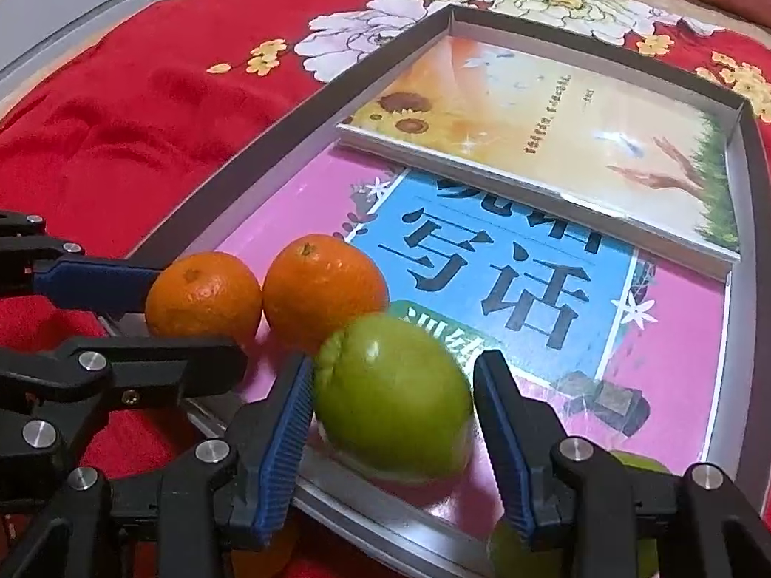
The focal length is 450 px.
The distance from the camera to the green fruit at (392, 398) is 10.2 centimeters.
The distance from the camera to the orange at (318, 284) is 13.1 centimeters.
Side to side, the width of the green fruit at (392, 398) is about 4.0 centimeters.
Going straight from the green fruit at (392, 398) to the orange at (318, 284) covers 4.4 centimeters.
